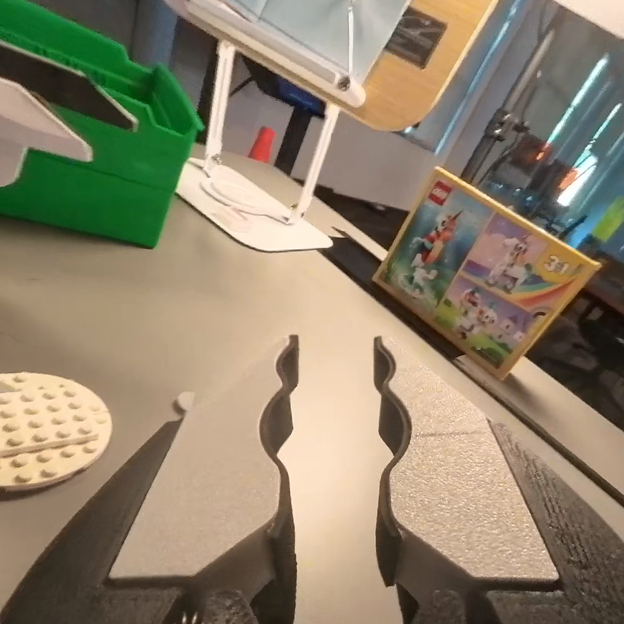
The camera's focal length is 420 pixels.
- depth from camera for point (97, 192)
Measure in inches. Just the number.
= 12.6
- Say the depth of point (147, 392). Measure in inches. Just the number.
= 8.8
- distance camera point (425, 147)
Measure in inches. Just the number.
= 191.7
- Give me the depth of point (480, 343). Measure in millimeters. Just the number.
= 442
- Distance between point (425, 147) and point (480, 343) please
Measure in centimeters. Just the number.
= 490.1
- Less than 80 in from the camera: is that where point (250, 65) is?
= Yes.
